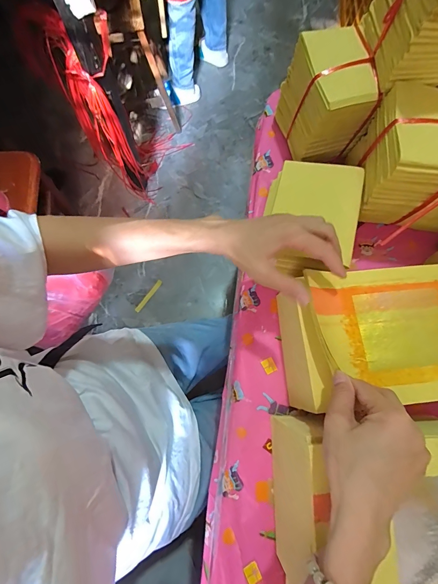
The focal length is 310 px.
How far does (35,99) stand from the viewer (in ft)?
4.762

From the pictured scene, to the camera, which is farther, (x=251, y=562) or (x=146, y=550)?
(x=146, y=550)

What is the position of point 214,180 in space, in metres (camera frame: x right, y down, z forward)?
(-0.021, -0.525, 1.443)

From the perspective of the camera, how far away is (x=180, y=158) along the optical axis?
4.705 ft

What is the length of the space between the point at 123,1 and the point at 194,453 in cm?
133.3

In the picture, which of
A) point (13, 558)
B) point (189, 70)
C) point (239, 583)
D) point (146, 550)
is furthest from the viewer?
point (189, 70)

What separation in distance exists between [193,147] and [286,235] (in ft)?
4.262

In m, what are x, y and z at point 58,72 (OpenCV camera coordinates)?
(-0.547, -0.749, 1.051)

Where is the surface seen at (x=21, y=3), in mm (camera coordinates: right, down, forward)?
(-714, -1041, 1110)

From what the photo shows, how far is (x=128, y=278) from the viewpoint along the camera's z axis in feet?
4.154

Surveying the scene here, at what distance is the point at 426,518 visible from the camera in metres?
0.300

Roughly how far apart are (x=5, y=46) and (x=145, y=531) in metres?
1.707

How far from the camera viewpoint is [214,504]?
42.5cm

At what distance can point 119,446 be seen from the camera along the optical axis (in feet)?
1.411

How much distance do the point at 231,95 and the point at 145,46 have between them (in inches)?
19.89

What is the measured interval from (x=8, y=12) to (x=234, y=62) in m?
0.947

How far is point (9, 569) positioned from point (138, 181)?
125.9 centimetres

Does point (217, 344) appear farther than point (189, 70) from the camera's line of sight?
No

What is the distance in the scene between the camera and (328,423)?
0.890 feet

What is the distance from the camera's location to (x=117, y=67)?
141.3 centimetres

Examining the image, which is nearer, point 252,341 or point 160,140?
point 252,341

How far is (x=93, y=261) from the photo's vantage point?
0.350 metres

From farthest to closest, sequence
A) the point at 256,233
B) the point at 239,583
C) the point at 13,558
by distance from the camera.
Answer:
the point at 239,583 > the point at 256,233 > the point at 13,558
